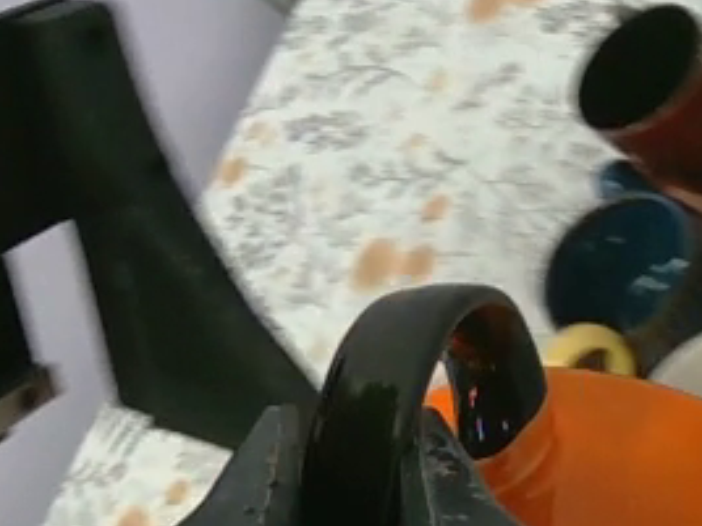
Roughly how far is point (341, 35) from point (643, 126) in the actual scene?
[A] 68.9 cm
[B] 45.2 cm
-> B
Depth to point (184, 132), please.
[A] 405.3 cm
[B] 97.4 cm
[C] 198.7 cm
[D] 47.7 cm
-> B
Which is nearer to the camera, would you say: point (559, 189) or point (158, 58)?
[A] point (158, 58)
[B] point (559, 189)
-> B
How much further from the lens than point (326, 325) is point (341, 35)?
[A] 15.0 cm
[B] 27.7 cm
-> A
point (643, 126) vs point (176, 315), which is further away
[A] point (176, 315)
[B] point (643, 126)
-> B
